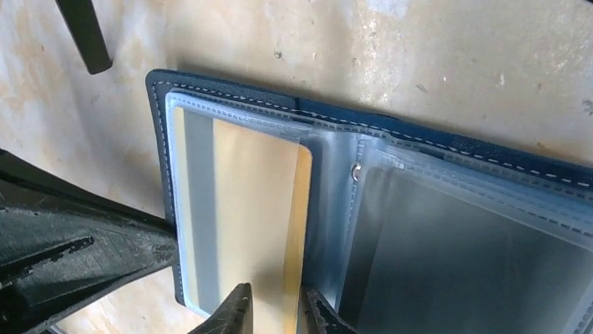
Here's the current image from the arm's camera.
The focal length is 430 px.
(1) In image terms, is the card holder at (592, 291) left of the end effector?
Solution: no
